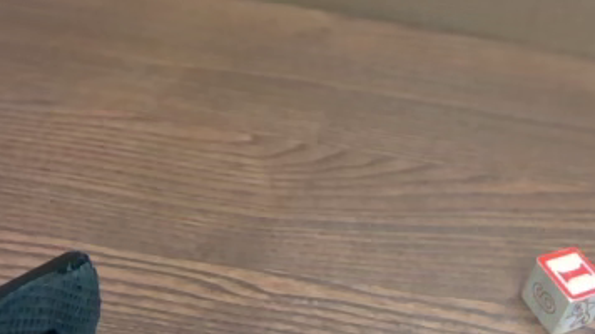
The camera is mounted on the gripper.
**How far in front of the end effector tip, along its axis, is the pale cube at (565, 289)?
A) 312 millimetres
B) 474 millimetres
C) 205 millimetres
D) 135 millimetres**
D

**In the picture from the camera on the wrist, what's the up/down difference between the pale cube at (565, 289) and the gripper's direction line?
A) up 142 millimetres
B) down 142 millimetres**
B

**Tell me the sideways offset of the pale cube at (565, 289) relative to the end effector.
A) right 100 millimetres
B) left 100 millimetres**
A

